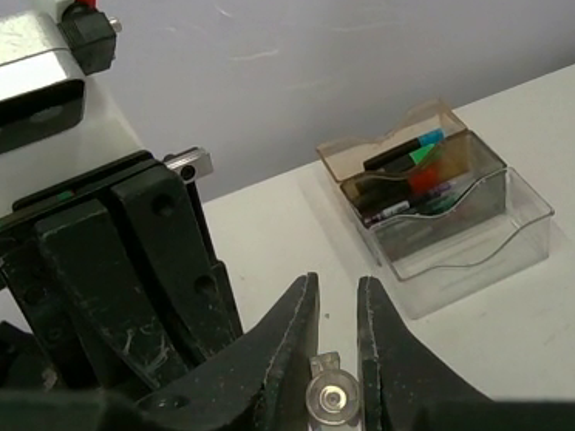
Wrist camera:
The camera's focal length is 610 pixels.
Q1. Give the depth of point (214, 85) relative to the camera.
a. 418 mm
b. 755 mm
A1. b

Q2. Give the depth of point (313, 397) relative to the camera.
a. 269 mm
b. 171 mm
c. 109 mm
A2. c

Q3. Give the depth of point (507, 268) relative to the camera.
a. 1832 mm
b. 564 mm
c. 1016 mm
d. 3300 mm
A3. b

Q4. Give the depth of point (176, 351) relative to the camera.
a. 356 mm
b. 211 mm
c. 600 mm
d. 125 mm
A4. b

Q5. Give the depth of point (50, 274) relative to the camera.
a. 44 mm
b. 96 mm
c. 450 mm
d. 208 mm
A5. d

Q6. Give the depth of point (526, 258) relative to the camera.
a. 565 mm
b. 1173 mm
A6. a

